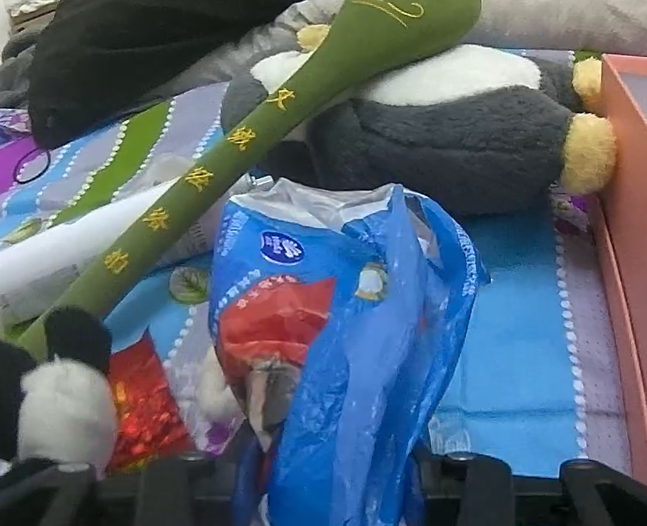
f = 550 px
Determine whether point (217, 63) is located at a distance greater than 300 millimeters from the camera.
Yes
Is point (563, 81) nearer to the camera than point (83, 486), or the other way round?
point (83, 486)
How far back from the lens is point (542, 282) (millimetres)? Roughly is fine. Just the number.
331
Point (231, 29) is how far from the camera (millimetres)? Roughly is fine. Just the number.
600
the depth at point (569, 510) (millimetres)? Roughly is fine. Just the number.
82
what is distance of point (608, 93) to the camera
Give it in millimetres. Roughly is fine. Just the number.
311
